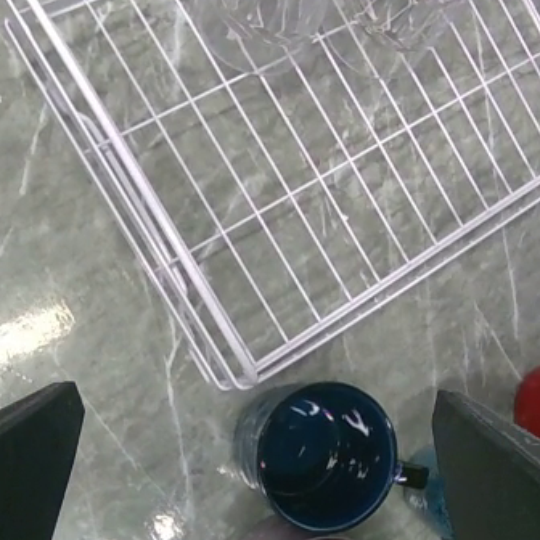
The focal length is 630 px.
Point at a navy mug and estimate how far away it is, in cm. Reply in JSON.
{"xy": [312, 444], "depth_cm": 43.4}
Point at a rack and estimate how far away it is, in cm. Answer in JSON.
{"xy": [280, 203], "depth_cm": 46.6}
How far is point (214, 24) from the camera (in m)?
0.43
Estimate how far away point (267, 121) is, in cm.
47.0
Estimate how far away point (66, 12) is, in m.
0.43
